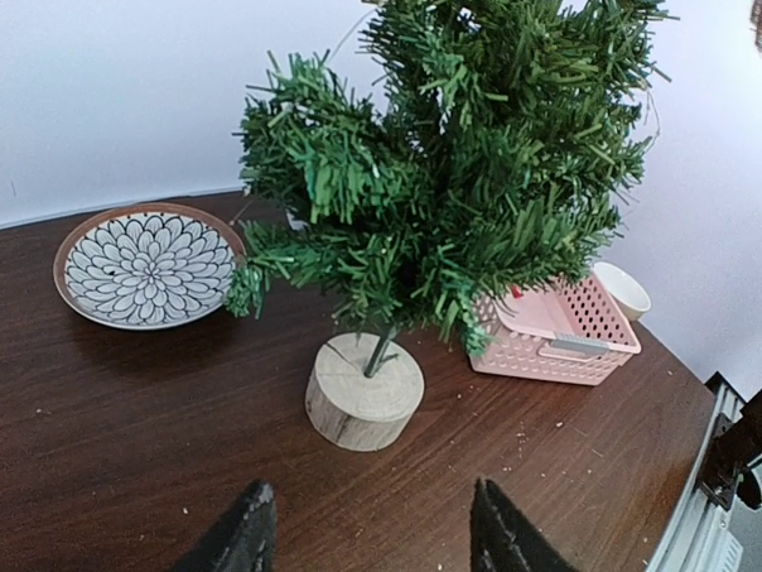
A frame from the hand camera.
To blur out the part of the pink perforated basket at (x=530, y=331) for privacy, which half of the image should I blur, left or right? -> right
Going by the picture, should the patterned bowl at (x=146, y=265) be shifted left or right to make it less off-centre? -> right
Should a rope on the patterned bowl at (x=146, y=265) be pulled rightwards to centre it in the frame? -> yes
